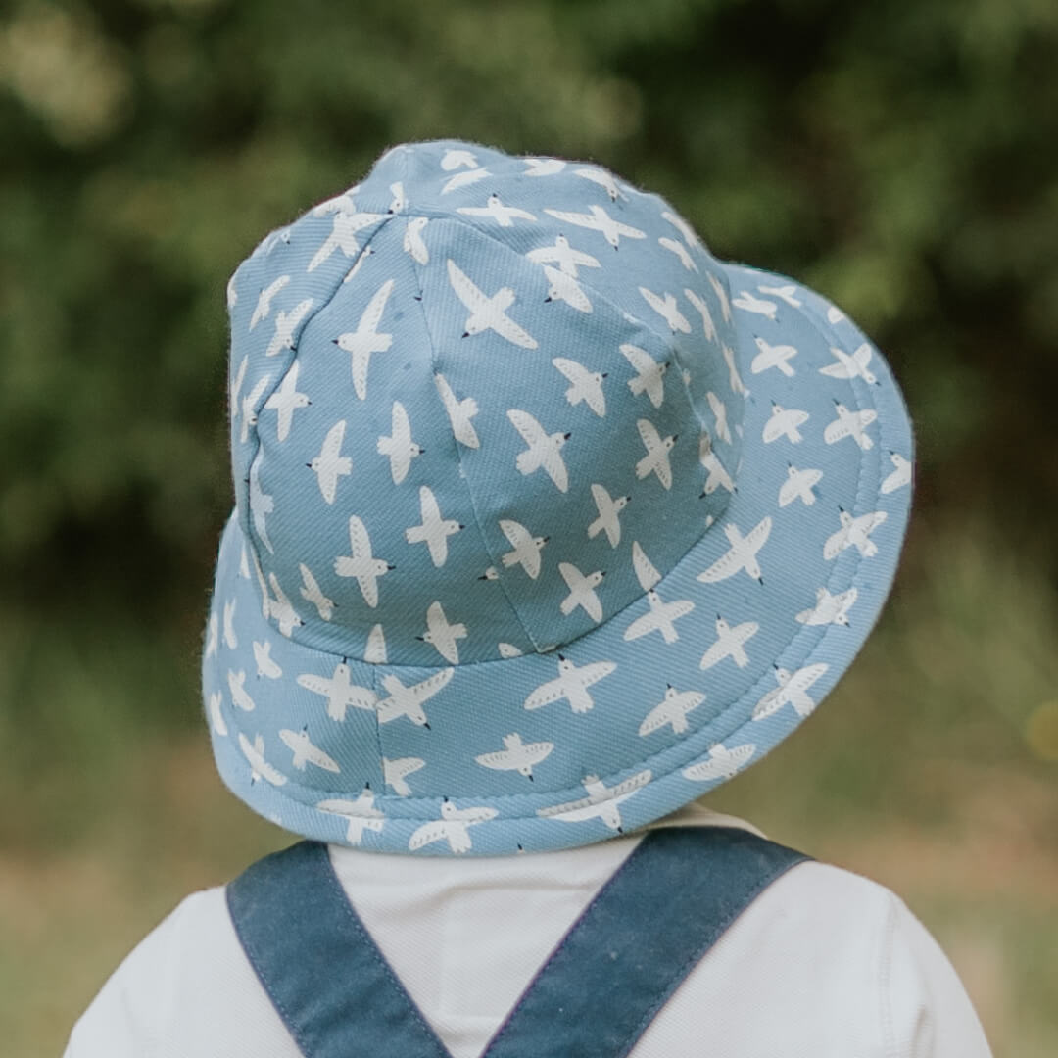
How wide should I open the fingers to get around the blue bucket sun hat at pixel (531, 512)?
(A) 6 cm
(B) 15 cm
(C) 9 cm
(D) 24 cm
Answer:
(D) 24 cm
camera to the hat crown distance pls
(A) 70 cm
(B) 135 cm
Answer:
(A) 70 cm
What is the depth value of the blue bucket sun hat at pixel (531, 512)?
(A) 151 cm
(B) 71 cm
Answer:
(B) 71 cm
Determine the physical width of the hat brim.
(A) 24 cm
(B) 52 cm
Answer:
(A) 24 cm
Give your best guess for how wide the hat crown is.
(A) 17 cm
(B) 33 cm
Answer:
(A) 17 cm
